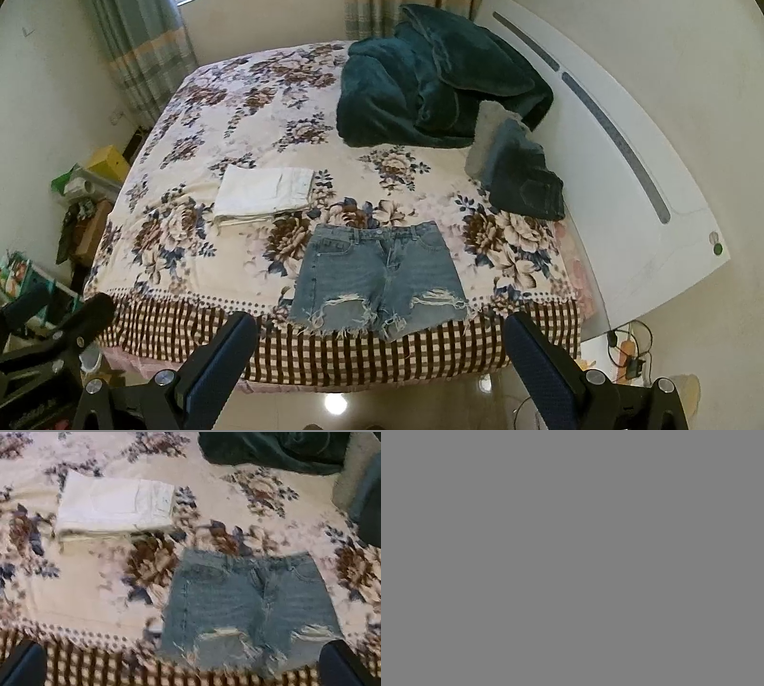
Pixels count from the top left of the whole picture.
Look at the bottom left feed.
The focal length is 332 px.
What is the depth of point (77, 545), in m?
0.892
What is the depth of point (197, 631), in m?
0.778
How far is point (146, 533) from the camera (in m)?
0.931
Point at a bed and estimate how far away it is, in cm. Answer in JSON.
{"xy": [7, 568], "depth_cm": 83.6}
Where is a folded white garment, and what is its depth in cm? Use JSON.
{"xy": [117, 505], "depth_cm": 96.3}
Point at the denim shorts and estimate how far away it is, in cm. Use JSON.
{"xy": [246, 607], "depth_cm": 81.5}
